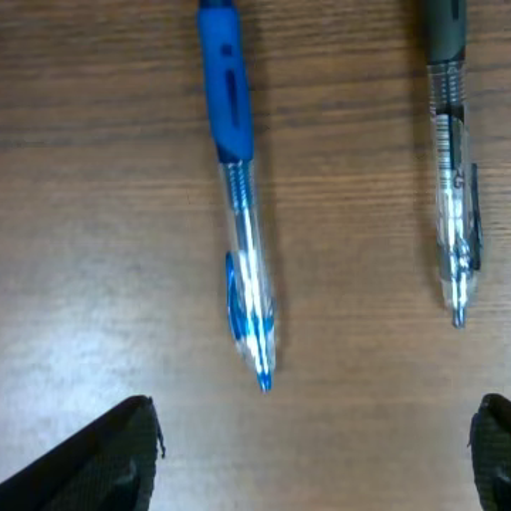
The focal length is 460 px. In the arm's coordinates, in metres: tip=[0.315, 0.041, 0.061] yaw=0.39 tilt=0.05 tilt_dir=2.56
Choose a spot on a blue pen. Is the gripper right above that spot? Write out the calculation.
Blue pen: at (251, 297)
Where the gripper would land: (328, 271)
Offset right in the picture ≈ -0.026 m
Offset up in the picture ≈ -0.008 m
Picture right, in the arm's axes = (cos(yaw), sin(yaw)) = (cos(0.39), sin(0.39)) = (0.925, 0.380)
Picture up, in the arm's axes = (-sin(yaw), cos(yaw)) = (-0.380, 0.925)
Move = offset right · picture right + offset up · picture up = -0.026 · (0.925, 0.380) + (-0.008) · (-0.380, 0.925) = (-0.021, -0.017) m
Target = tip + move = (0.315, 0.041) + (-0.021, -0.017) = (0.294, 0.024) m
Length of the move = √((-0.021)² + (-0.017)²) = 0.027 m
Lined up (within 0.02 m)? 0.027 ≥ 0.02, so no
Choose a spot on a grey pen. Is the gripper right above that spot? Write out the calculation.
Grey pen: at (456, 253)
Where the gripper would land: (328, 271)
Offset right in the picture ≈ 0.042 m
Offset up in the picture ≈ 0.010 m
Picture right, in the arm's axes = (cos(yaw), sin(yaw)) = (cos(0.39), sin(0.39)) = (0.925, 0.380)
Picture up, in the arm's axes = (-sin(yaw), cos(yaw)) = (-0.380, 0.925)
Move = offset right · picture right + offset up · picture up = 0.042 · (0.925, 0.380) + 0.010 · (-0.380, 0.925) = (0.035, 0.025) m
Target = tip + move = (0.315, 0.041) + (0.035, 0.025) = (0.350, 0.066) m
Length of the move = √(0.035² + 0.025²) = 0.043 m
Lined up (within 0.02 m)? 0.043 ≥ 0.02, so no
